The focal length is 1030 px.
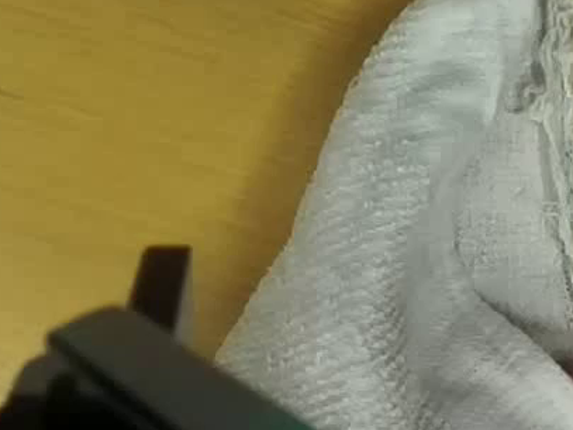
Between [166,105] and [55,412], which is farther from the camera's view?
[166,105]

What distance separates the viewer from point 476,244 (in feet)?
1.26

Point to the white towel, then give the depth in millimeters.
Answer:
(356, 229), 352 millimeters

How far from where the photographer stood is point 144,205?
409mm

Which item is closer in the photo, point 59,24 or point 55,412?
point 55,412

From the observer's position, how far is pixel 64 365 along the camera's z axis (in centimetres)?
11.6

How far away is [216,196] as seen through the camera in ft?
1.32

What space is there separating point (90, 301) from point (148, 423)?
33.4 cm

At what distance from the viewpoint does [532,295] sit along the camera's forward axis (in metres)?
0.39

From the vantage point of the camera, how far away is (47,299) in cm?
43.3

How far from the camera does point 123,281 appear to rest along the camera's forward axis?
425 millimetres

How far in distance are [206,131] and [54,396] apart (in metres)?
0.28

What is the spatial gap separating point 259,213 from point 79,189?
72mm

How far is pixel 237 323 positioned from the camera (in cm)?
39.2

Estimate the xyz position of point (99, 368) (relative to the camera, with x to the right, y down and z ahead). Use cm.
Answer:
(-2.0, 1.6, 11.2)

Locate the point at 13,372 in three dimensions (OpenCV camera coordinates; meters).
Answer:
(-0.118, 0.067, 0.451)

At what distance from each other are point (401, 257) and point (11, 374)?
190 millimetres
